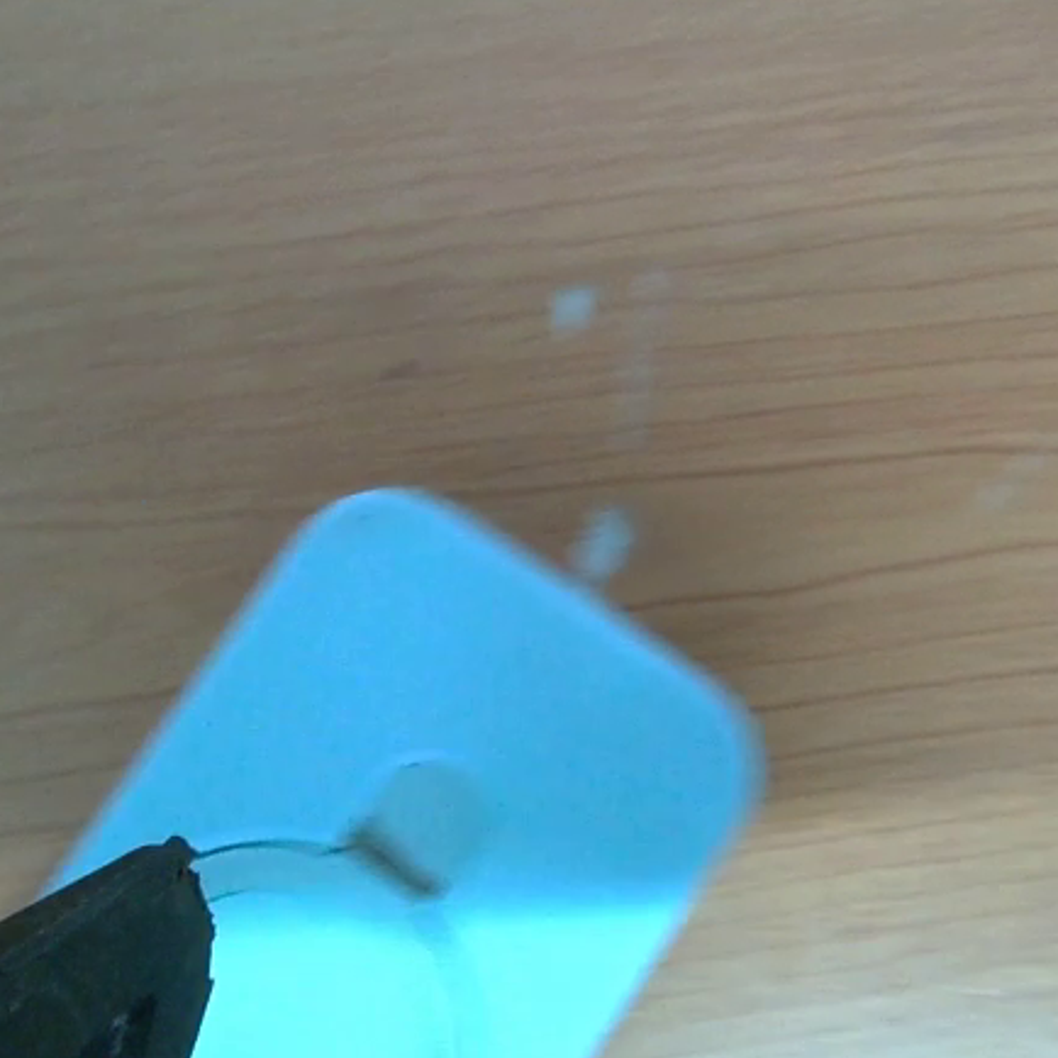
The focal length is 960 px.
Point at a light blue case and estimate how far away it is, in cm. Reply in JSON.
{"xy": [413, 681], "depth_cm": 13.5}
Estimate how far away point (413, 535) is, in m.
0.137
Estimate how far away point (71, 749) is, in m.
0.144
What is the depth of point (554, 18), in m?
0.156
